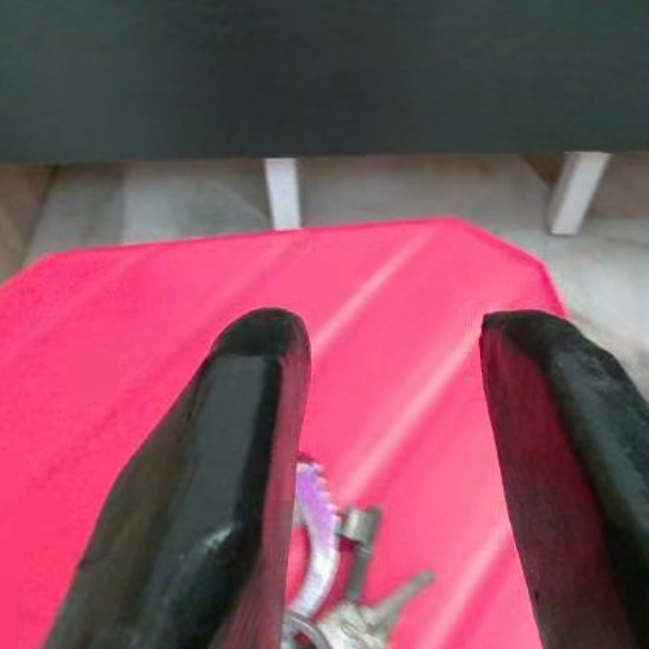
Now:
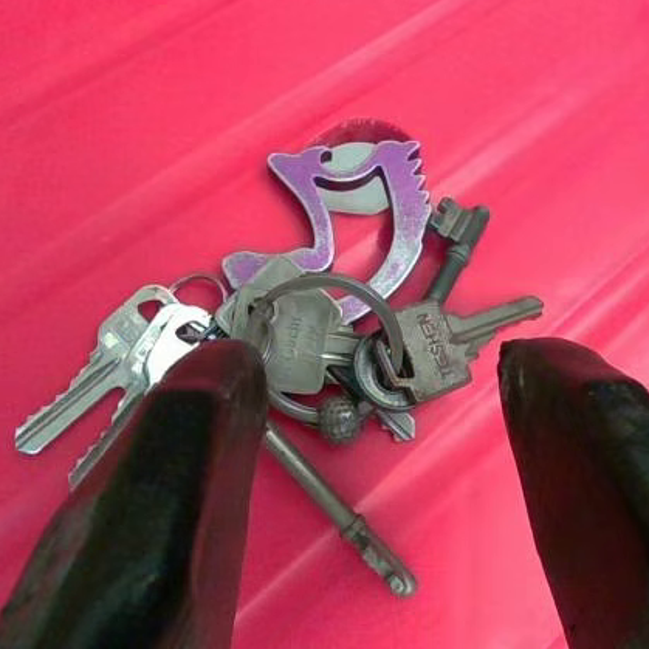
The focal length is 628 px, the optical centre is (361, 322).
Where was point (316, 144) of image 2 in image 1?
hidden
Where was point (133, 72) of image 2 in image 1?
[107, 484]
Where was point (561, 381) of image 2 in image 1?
on the gripper
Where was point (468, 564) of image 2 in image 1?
out of view
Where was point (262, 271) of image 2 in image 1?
hidden
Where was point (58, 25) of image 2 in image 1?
[44, 459]
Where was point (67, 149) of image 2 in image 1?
[61, 563]
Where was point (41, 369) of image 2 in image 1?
out of view
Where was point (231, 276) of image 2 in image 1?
hidden
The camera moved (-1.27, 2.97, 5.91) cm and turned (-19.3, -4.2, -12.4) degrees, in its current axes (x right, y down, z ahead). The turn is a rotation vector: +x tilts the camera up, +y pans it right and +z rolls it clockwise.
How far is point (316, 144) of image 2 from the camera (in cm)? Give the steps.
Match in image 1: hidden, so can't triangulate
Estimated depth ≈ 16.6 cm
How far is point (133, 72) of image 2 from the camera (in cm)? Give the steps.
Match in image 1: (107, 484)
Lens distortion: small
With the camera's turn undone = (107, 484) rotated by (19.3, 4.2, 12.4) degrees = (157, 218)
Disparity in y = 218 - 72 = 146 px
Pixels from centre = 218 - 322 = -104 px
Depth = (focal length · move down - pixels from centre · move ahead) / disparity = (628 · 2.97 - (-104) · 5.91) / 146 = (1865.16 - (-614.64)) / 146 = 2479.8 / 146 = 17.0 cm
